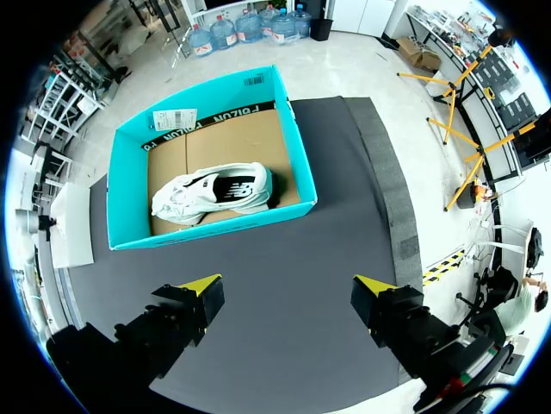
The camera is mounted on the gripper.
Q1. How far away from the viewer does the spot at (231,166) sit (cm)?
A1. 30.3 cm.

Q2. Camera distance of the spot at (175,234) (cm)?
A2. 22.6 cm.

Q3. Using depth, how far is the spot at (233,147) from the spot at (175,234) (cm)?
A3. 25.5 cm.

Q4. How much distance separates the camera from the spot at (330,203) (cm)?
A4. 38.8 cm.

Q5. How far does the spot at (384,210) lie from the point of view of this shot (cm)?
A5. 38.8 cm.

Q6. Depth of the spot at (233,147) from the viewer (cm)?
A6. 39.8 cm.

